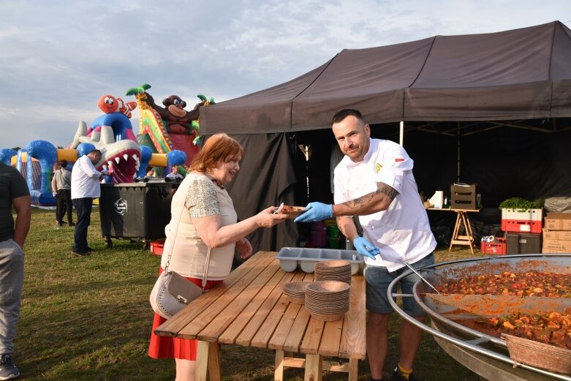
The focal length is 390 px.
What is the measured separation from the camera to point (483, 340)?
3.76 ft

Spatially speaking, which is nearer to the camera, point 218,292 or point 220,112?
point 218,292

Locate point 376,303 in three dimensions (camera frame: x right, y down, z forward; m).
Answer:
(0.59, 0.74, 2.52)

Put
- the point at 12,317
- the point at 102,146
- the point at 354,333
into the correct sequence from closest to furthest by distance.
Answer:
the point at 354,333 → the point at 12,317 → the point at 102,146

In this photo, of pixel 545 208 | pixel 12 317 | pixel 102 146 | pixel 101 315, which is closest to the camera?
pixel 12 317

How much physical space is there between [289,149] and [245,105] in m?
1.05

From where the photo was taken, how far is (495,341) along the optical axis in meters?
1.12

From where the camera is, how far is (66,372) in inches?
123

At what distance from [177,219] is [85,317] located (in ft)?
10.2

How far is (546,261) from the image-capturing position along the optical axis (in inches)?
89.8

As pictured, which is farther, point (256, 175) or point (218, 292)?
point (256, 175)

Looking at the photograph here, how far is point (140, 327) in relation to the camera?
13.1 feet

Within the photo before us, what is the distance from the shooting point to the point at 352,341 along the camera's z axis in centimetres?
151

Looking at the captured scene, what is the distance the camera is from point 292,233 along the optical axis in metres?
6.08

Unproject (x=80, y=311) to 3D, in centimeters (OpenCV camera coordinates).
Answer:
(-239, 141, 450)

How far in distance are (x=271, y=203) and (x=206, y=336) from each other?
182 inches

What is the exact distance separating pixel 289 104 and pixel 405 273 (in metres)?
4.54

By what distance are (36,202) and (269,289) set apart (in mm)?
16336

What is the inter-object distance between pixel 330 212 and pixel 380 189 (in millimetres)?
333

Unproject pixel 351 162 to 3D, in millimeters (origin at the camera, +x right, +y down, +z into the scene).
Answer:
(440, -186, 2582)

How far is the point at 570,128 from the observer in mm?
6906

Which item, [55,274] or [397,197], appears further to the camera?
[55,274]

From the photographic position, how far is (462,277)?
7.10ft
